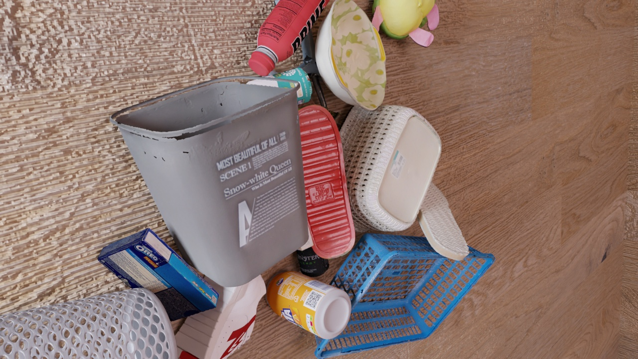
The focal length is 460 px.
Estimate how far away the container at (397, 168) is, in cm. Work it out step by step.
Opposite edges: (391, 105), (391, 232)
Actual size across the line of sight: about 23.4 cm
Size in pixels = 232 - 105 = 127 px
Distance = focal length * actual size / size in pixels = 460 * 23.4 / 127 = 84.8 cm
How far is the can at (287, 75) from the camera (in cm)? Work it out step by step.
Opposite edges: (251, 80), (307, 102)
Actual size across the line of sight: about 9.2 cm
Size in pixels = sqrt((307 - 251)^2 + (102 - 80)^2) = 60 px
Distance = focal length * actual size / size in pixels = 460 * 9.2 / 60 = 70.5 cm
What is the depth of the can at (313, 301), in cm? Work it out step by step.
Opposite edges: (268, 283), (348, 322)
Actual size across the line of sight: about 14.6 cm
Size in pixels = sqrt((348 - 268)^2 + (322 - 283)^2) = 89 px
Distance = focal length * actual size / size in pixels = 460 * 14.6 / 89 = 75.5 cm
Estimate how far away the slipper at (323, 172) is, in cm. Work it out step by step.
Opposite edges: (312, 105), (336, 258)
Actual size across the line of sight: about 25.2 cm
Size in pixels = sqrt((336 - 312)^2 + (258 - 105)^2) = 155 px
Distance = focal length * actual size / size in pixels = 460 * 25.2 / 155 = 74.8 cm
